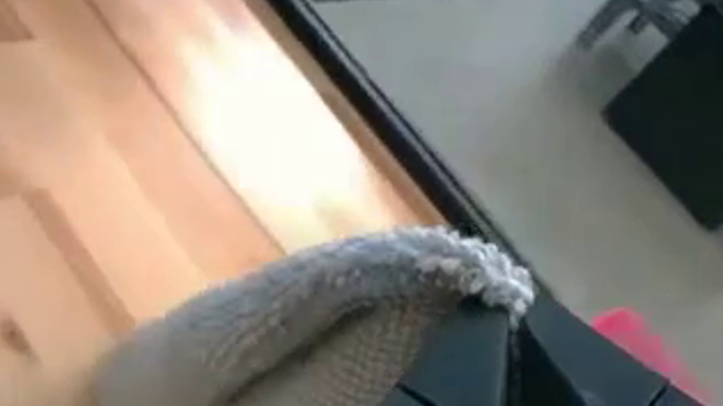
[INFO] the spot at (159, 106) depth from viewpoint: 0.46 metres
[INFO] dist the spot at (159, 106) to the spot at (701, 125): 2.48 metres
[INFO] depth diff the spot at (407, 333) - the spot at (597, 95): -2.78 metres
